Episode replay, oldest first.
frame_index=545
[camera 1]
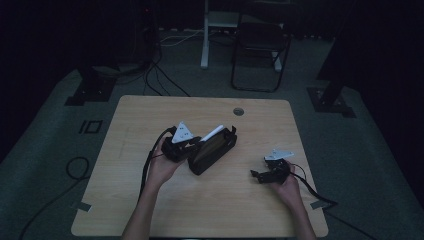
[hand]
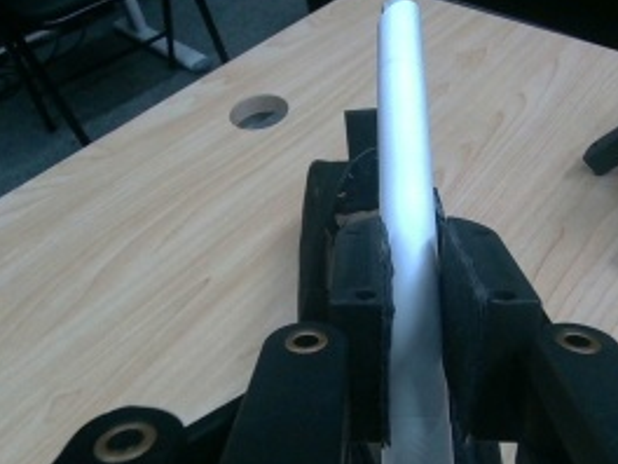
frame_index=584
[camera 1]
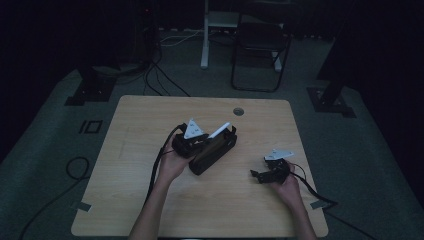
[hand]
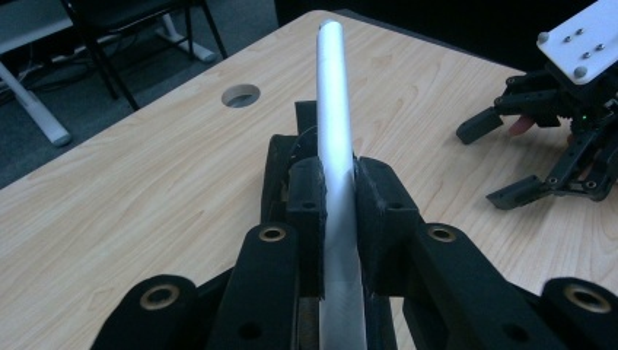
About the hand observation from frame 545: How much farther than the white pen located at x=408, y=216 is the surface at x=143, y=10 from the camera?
Roughly 196.9 centimeters farther from the camera.
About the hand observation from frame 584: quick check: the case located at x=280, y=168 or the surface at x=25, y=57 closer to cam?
The case located at x=280, y=168 is closer.
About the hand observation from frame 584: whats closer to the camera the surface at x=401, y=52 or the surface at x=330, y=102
It's the surface at x=330, y=102.
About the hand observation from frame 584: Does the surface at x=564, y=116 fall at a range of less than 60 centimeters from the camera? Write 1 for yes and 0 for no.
1
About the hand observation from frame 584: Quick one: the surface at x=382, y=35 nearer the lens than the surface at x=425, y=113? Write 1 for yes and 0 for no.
0
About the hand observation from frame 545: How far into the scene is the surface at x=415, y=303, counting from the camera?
9.7 centimeters, roughly.
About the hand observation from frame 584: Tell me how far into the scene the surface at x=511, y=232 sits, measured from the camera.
Roughly 26.1 centimeters.
